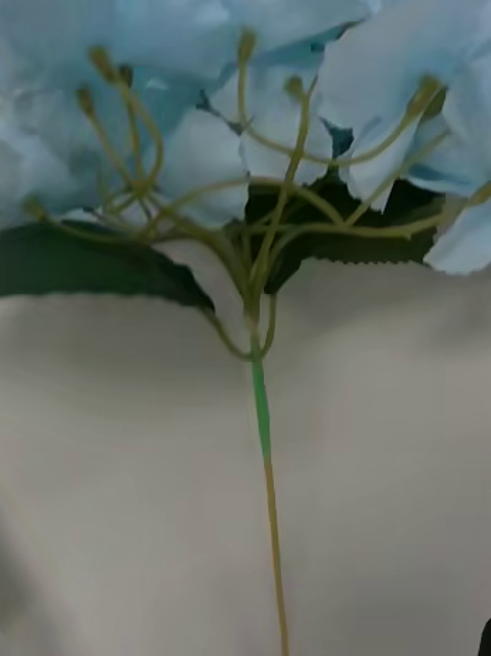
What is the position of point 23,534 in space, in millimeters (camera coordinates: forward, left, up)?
(211, 87, -81)

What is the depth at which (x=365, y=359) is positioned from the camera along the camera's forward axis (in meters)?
0.226

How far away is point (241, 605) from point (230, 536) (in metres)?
0.030

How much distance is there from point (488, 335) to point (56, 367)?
0.575ft

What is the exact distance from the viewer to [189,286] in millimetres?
208

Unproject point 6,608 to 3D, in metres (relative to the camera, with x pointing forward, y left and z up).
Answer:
(0.210, 0.094, -0.111)

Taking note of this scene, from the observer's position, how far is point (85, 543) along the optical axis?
0.214 m

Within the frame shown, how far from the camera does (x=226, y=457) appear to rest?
220mm

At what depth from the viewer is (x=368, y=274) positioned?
0.742 feet

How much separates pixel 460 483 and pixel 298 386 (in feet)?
0.265

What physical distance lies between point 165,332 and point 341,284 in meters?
0.072

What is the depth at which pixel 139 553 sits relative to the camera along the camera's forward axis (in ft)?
0.709

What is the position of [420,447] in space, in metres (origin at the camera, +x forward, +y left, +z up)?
(0.228, -0.073, -0.050)

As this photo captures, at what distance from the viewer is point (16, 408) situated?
211 millimetres

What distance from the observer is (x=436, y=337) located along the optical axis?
22.9cm

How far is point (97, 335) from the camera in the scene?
215mm

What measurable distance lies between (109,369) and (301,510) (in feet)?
0.313

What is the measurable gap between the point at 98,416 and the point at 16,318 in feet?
0.160
